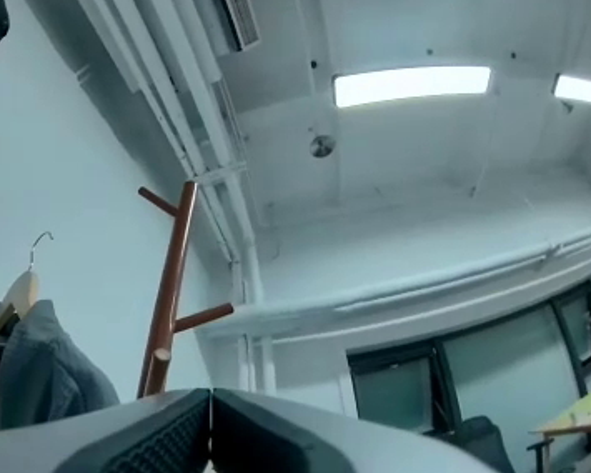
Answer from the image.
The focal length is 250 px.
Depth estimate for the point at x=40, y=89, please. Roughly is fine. Estimated at 60 cm.
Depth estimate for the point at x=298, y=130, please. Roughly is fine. Estimated at 202 cm.
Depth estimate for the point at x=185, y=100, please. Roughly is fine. Estimated at 139 cm.
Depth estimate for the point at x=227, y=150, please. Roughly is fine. Estimated at 149 cm.
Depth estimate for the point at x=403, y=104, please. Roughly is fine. Estimated at 201 cm.
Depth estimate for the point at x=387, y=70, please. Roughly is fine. Estimated at 136 cm.
